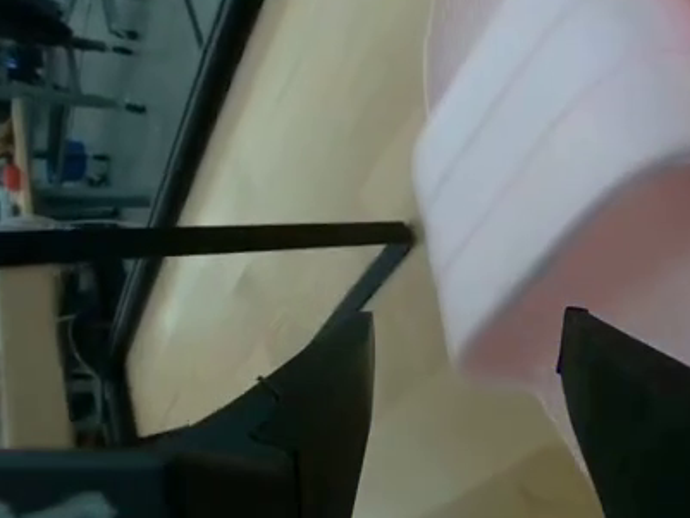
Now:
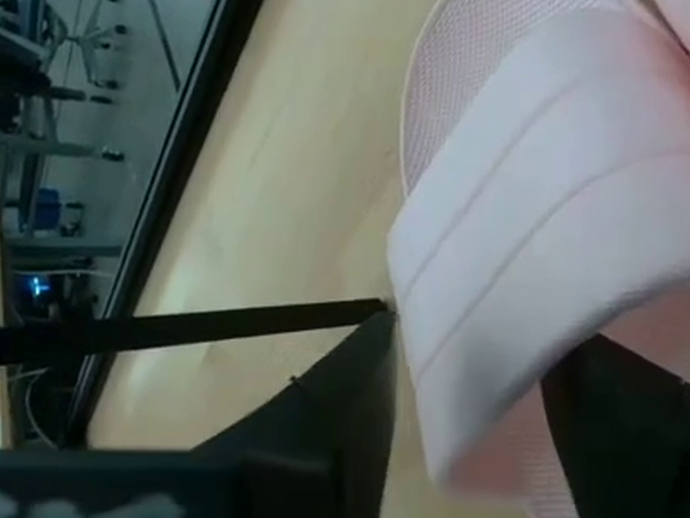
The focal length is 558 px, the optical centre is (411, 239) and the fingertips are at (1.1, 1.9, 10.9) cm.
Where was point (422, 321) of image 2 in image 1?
[450, 217]
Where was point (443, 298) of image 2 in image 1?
[468, 196]
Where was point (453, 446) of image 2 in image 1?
[470, 329]
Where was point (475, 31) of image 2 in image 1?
out of view
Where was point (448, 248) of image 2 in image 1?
[472, 153]
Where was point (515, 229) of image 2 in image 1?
[526, 127]
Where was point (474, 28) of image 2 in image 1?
out of view
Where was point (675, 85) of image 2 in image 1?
out of view
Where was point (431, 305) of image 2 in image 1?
[458, 203]
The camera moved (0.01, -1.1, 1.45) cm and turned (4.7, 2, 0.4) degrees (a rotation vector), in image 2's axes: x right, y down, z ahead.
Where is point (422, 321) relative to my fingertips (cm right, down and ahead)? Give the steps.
Match in image 1: (450, 217)
Lens distortion: small
Corrected for the turn = (450, 217) rotated by (-4.7, -2, -0.4) degrees = (430, 263)
Parallax in y = 263 - 321 = -58 px
Pixels from centre = 263 - 239 = 24 px
Depth = (focal length * move down - pixels from centre * move ahead) / parallax = (558 * (-1.1) - 24 * 1.45) / (-58) = (-613.8 - 34.8) / (-58) = -648.6 / (-58) = 11.2 cm
Right of the camera = (x - centre x) * depth / focal length = (422 - 411) * 11.2 / 558 = 0.2 cm
Down from the camera = (y - centre y) * depth / focal length = (321 - 239) * 11.2 / 558 = 1.6 cm
Offset = (right, down, depth) - fingertips = (0.2, 1.6, 11.2) - (1.1, 1.9, 10.9) = (-0.9, -0.3, 0.3) cm
Between the fingers? yes
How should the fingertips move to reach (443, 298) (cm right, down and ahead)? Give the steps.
Match in image 1: (468, 196)
Lens distortion: small
Corrected for the turn = (468, 196) rotated by (-4.7, -2, -0.4) degrees = (448, 242)
Parallax in y = 242 - 298 = -56 px
Pixels from centre = 242 - 239 = 3 px
Depth = (focal length * move down - pixels from centre * move ahead) / parallax = (558 * (-1.1) - 3 * 1.45) / (-56) = (-613.8 - 4.35) / (-56) = -618.15 / (-56) = 11.0 cm
Right of the camera = (x - centre x) * depth / focal length = (443 - 411) * 11.0 / 558 = 0.6 cm
Down from the camera = (y - centre y) * depth / focal length = (298 - 239) * 11.0 / 558 = 1.2 cm
Offset = (right, down, depth) - fingertips = (0.6, 1.2, 11.0) - (1.1, 1.9, 10.9) = (-0.5, -0.7, 0.1) cm
Between the fingers? yes
